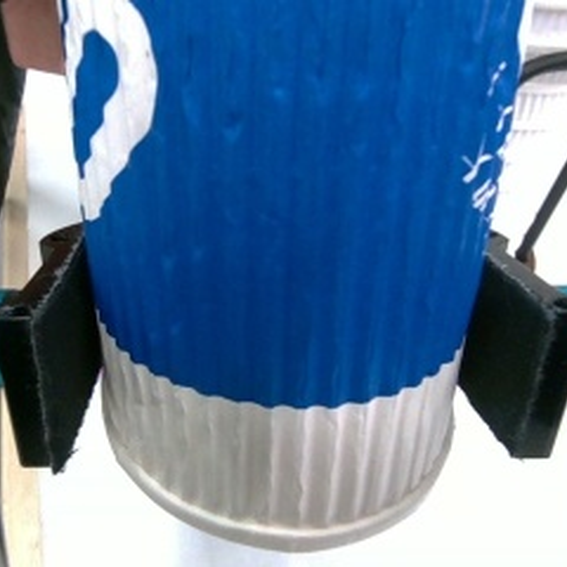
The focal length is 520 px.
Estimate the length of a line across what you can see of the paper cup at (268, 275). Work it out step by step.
Physical size ≈ 5.9 cm
Endpoints: (93, 275), (478, 275)
Size in pixels = 478 - 93 = 385 px
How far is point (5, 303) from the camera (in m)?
0.078
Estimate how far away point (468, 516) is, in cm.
18.7
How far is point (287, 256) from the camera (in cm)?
6.5
